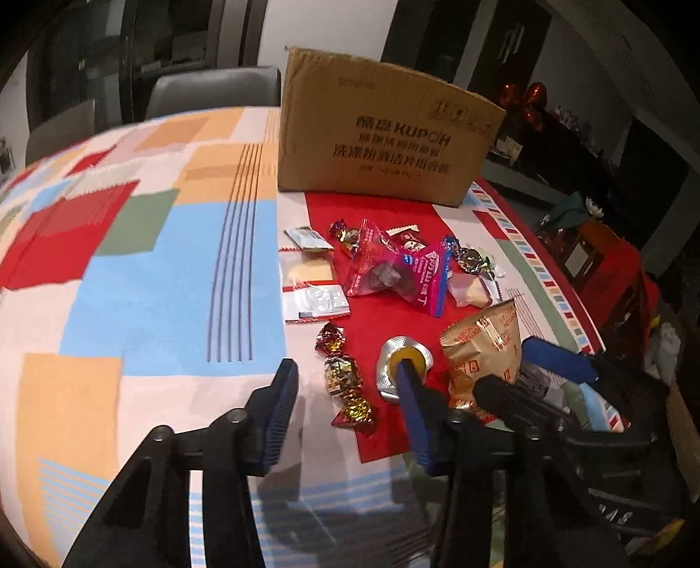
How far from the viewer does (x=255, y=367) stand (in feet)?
0.486

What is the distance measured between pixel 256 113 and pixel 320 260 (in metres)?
0.476

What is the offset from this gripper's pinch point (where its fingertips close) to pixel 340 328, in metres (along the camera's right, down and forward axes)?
(-0.004, -0.015, 0.035)

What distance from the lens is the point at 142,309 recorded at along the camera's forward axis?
5.92 inches

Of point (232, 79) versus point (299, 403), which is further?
point (232, 79)

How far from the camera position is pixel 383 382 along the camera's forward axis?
0.154 metres

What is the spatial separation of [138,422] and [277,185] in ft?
0.806

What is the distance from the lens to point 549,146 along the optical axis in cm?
198.8

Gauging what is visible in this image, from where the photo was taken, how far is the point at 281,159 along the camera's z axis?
0.232 m

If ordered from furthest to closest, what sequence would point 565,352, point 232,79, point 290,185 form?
point 232,79 → point 290,185 → point 565,352

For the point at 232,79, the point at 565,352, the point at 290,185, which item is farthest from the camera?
the point at 232,79

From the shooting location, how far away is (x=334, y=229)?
0.225 m

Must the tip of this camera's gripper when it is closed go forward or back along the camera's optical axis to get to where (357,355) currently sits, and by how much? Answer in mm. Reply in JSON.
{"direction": "forward", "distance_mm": 37}

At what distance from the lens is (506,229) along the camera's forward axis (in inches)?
12.99

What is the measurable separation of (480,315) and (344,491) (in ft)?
0.397

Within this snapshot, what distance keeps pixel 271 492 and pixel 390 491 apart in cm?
6.3

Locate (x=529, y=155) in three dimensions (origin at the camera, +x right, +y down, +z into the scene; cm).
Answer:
(195.1, -151.9, 209.2)

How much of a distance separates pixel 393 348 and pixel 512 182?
111.69 inches

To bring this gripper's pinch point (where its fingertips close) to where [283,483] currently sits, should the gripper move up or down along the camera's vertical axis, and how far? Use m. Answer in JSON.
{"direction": "down", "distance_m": 0.061}

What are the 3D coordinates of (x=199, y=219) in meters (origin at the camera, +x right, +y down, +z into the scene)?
(-0.137, -0.072, 0.217)

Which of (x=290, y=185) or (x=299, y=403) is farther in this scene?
(x=290, y=185)

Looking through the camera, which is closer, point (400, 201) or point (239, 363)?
point (239, 363)

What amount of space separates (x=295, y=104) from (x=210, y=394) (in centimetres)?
23.1

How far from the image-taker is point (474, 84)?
1.632m

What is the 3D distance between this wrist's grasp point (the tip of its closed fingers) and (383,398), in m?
0.040

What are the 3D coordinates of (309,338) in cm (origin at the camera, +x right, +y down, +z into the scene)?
(-2.4, 2.6, 16.7)

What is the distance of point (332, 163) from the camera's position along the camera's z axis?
0.806 feet
